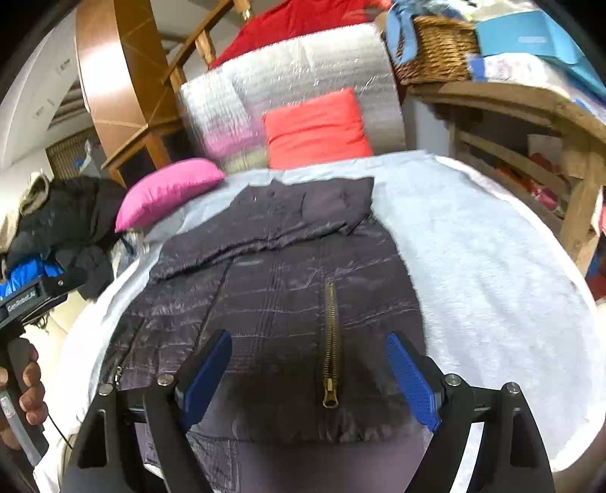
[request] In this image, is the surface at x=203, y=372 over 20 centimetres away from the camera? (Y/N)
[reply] N
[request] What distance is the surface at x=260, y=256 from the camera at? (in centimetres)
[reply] 40.6 centimetres
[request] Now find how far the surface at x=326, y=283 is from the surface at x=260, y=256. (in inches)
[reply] 5.6 inches
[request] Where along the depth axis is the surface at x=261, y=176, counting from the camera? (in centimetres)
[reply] 76.1 centimetres
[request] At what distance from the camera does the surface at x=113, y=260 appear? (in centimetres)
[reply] 58.4 centimetres
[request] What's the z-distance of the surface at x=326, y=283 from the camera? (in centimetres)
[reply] 32.6 centimetres
